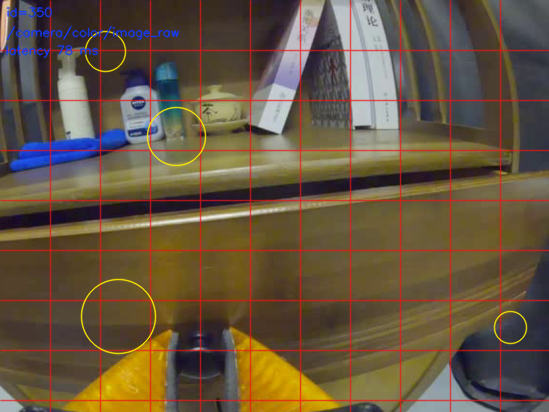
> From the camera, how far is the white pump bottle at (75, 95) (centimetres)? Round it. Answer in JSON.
{"result_cm": 37}
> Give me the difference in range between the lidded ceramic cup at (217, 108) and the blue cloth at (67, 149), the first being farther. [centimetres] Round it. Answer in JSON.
{"result_cm": 9}
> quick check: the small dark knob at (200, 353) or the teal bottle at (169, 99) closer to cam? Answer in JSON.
{"result": "small dark knob"}
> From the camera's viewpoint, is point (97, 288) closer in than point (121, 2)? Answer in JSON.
{"result": true}
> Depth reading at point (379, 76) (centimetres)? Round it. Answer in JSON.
{"result_cm": 35}
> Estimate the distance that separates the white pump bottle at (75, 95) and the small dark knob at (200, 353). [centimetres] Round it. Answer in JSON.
{"result_cm": 45}
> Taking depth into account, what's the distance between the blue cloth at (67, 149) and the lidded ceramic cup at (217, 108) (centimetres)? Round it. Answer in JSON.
{"result_cm": 22}
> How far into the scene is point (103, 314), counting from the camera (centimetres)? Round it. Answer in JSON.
{"result_cm": 13}
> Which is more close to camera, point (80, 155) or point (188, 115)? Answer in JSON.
{"result": "point (80, 155)"}
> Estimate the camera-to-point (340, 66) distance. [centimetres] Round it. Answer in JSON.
{"result_cm": 35}
